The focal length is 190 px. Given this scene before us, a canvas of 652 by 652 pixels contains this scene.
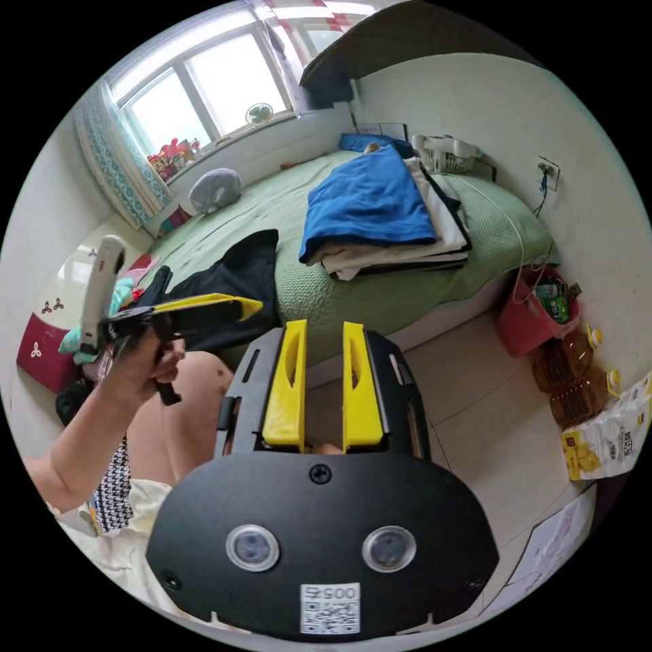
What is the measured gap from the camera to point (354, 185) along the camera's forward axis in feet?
0.971

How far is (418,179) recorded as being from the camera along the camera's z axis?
28.7 cm

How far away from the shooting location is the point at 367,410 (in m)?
0.068

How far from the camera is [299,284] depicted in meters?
0.345

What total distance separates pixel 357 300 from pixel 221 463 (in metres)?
0.309

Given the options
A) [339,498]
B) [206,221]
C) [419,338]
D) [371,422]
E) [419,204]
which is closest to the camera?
[339,498]

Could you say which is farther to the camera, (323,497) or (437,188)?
(437,188)

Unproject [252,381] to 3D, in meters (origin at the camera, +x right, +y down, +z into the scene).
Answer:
(-0.033, 0.023, 0.077)

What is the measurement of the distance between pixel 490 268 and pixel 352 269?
310mm

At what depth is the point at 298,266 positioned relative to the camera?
1.211 feet

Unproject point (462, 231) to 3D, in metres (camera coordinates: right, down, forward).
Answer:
(0.233, -0.169, 0.253)

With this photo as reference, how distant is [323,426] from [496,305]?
91.6 centimetres

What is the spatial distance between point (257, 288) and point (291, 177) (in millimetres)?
973

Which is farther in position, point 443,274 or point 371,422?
point 443,274

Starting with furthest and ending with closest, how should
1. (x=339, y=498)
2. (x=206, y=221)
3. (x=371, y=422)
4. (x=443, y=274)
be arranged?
(x=206, y=221) → (x=443, y=274) → (x=371, y=422) → (x=339, y=498)

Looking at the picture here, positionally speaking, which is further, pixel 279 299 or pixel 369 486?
pixel 279 299

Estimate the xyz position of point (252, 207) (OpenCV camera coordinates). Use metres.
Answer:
(-0.369, -0.591, 0.771)

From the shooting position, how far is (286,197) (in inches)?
25.46

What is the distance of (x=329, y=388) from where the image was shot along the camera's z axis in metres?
0.720

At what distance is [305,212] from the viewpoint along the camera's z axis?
19.25 inches

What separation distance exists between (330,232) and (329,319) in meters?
0.147

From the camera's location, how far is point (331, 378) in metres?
0.693

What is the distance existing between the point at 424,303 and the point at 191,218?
1896mm
